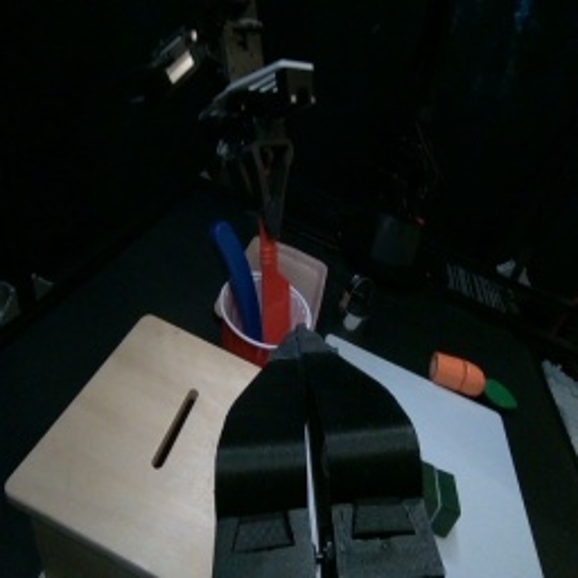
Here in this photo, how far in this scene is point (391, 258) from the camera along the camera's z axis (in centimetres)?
71.3

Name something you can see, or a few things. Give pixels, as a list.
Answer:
- blue knife (231, 269)
- wooden box (161, 418)
